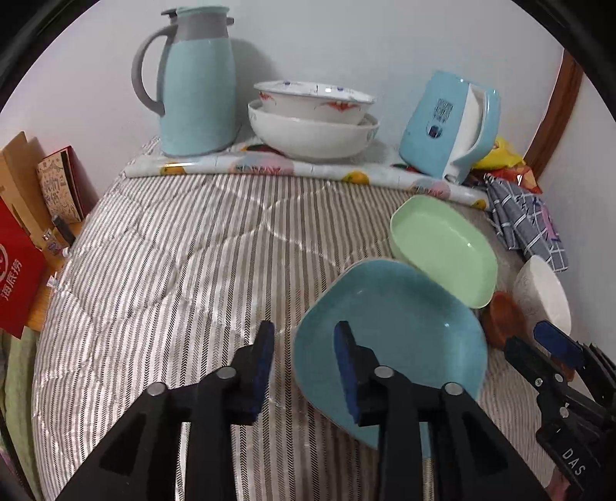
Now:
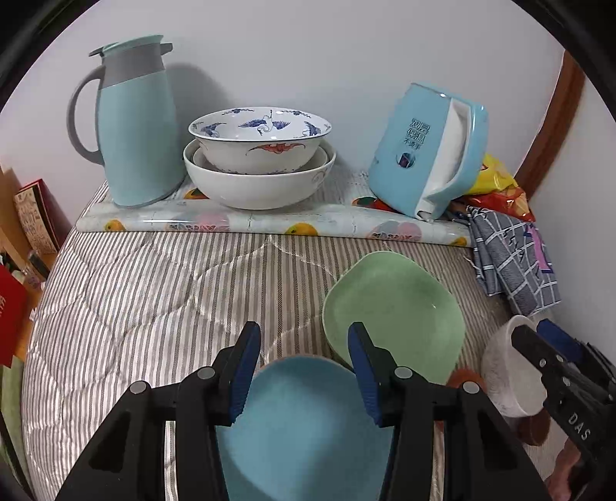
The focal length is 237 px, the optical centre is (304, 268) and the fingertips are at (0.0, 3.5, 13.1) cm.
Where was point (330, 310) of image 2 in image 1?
[392, 235]
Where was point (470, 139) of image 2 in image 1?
[486, 116]
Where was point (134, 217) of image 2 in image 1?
[195, 160]
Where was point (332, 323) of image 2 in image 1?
[394, 245]
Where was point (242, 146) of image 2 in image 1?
[311, 101]
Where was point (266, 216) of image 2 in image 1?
[325, 164]
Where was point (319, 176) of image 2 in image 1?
[371, 134]
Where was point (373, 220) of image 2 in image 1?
[412, 176]
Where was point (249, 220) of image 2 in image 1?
[311, 165]
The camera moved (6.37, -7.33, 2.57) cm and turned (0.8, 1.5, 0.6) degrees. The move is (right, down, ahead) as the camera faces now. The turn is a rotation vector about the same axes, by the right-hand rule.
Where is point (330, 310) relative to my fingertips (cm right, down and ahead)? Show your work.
In image 1: (392, 235)
Lens distortion: small
With the camera's turn undone = (392, 235) rotated by (-0.8, -1.5, -0.6) degrees = (385, 238)
Shift in y = 238 − 310 = -72 px
Pixels from centre = 238 − 268 = -30 px
Depth = (focal length × move down − pixels from centre × move ahead) / shift = (237 × (-7.33) − (-30) × 2.57) / (-72) = (-1737.21 − (-77.1)) / (-72) = -1660.11 / (-72) = 23.1 cm
Right of the camera = (x − centre x) × depth / focal length = (330 − 304) × 23.1 / 237 = 2.5 cm
Down from the camera = (y − centre y) × depth / focal length = (310 − 268) × 23.1 / 237 = 4.1 cm
Offset = (right, down, depth) − fingertips = (2.5, 4.1, 23.1) − (0.0, 3.5, 13.1) = (2.5, 0.6, 10.0) cm
Is that point where the fingertips would close? no
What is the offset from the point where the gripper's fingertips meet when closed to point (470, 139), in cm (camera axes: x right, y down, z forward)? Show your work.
In image 1: (486, 116)
Lens distortion: too large to triangulate
Depth by eye ≈ 18.9 cm
Right of the camera ≈ 18.8 cm
Down from the camera ≈ -14.6 cm
Offset = (right, down, depth) − fingertips = (18.8, -14.6, 18.9) − (0.0, 3.5, 13.1) = (18.8, -18.1, 5.8) cm
Is that point where the fingertips would close? no
